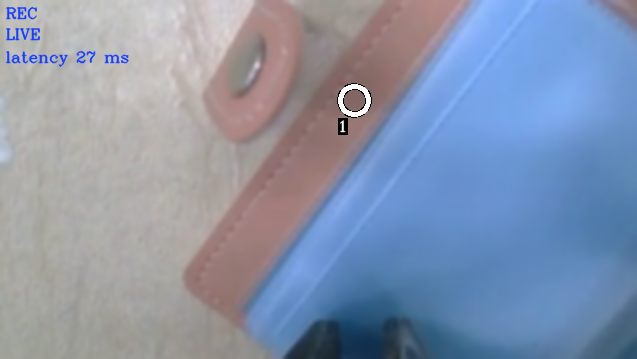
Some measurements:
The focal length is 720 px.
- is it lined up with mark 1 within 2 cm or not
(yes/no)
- no
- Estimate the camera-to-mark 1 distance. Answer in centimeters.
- The camera is separated from mark 1 by 14.3 cm.
